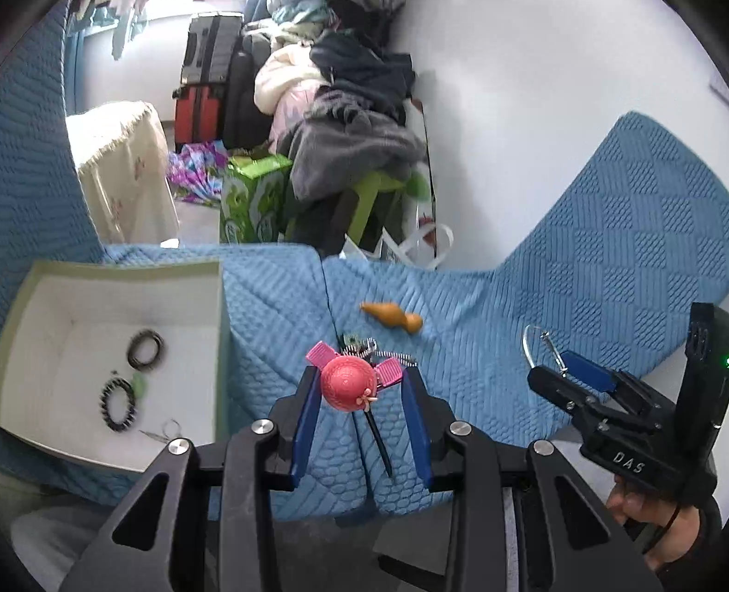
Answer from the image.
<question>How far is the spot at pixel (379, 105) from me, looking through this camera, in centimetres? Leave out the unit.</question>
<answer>68.0</answer>
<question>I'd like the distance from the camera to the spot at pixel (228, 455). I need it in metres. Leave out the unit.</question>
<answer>0.061</answer>
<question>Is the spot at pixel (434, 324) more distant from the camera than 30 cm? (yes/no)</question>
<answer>Yes</answer>
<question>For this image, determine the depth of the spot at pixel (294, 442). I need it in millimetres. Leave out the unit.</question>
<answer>72</answer>
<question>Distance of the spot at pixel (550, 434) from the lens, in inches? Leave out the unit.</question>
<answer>13.9</answer>
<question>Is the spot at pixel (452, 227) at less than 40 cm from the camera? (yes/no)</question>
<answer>No</answer>
